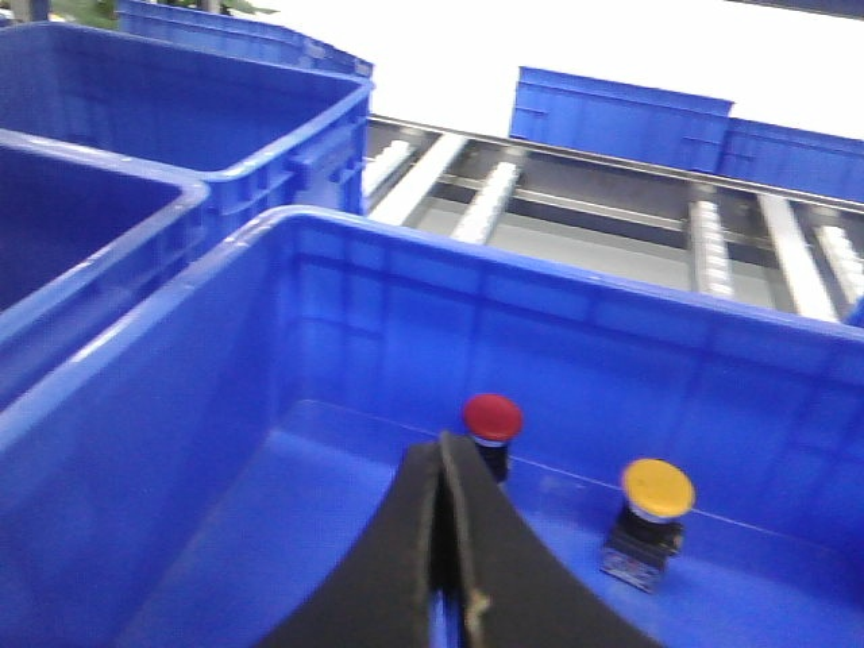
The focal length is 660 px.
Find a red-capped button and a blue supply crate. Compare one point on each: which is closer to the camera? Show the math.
Red-capped button: at (493, 417), depth ≈ 41.2 cm
Blue supply crate: at (635, 122), depth ≈ 136.8 cm
Compare the depths: 41.2 < 136.8
Closer: red-capped button
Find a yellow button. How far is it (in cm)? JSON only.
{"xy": [655, 485], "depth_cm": 37.7}
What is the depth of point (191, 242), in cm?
44.5
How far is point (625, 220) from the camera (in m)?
1.05
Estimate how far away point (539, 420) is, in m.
0.46
